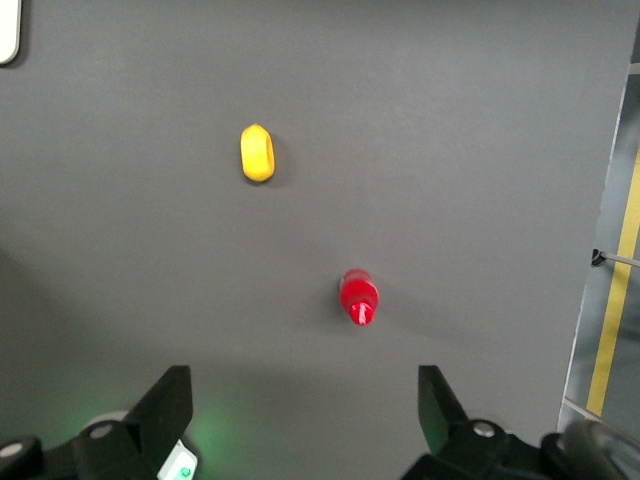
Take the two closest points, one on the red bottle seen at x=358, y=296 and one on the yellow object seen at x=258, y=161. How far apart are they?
roughly 180 mm

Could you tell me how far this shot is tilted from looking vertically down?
roughly 4°

